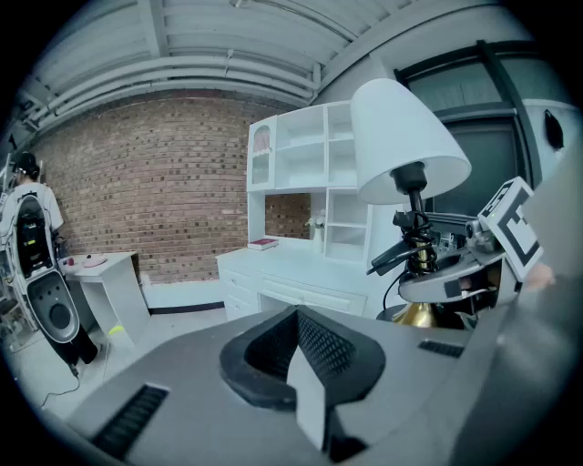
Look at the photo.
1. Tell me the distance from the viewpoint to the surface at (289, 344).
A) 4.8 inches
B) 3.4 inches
B
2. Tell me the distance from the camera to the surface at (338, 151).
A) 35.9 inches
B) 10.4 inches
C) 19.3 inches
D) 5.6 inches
A
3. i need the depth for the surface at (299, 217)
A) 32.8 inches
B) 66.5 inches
B
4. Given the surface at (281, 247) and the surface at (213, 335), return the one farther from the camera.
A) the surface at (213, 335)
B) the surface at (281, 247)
B
